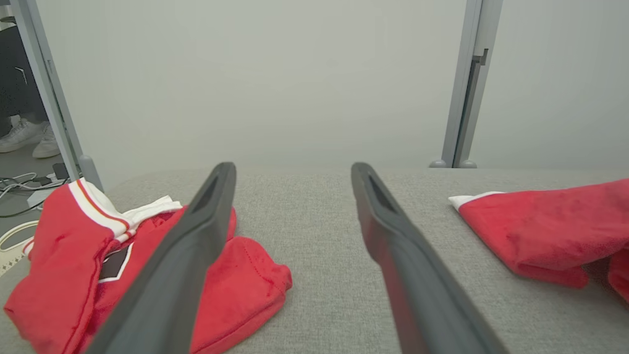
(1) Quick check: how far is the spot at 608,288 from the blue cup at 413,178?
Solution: No blue cup in view, so I can't say.
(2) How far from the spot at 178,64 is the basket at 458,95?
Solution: I can't find the basket in this picture.
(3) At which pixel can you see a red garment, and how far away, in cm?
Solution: 586,234, 22.2 cm
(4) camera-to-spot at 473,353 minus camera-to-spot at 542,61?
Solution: -56.9 cm.
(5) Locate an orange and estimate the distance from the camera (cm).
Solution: No orange in view, so I can't say.
